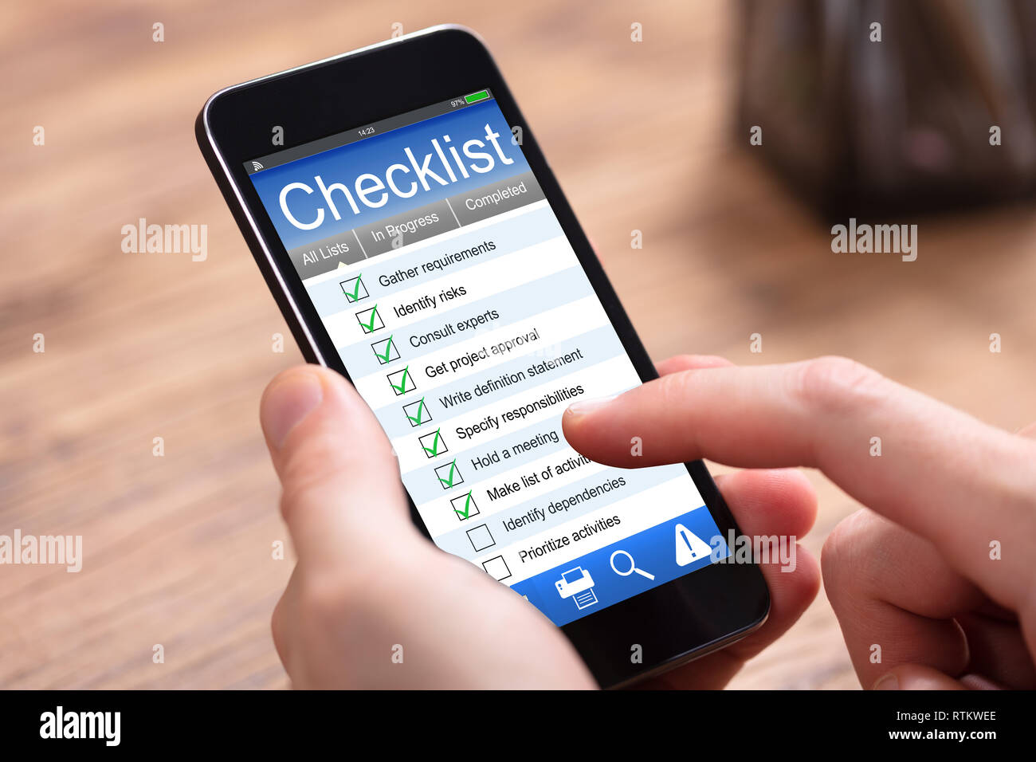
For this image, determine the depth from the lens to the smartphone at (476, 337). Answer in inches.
About 11 inches from the camera.
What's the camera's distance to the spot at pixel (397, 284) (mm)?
Close to 267 millimetres.
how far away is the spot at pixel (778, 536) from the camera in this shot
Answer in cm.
That's 27 centimetres.
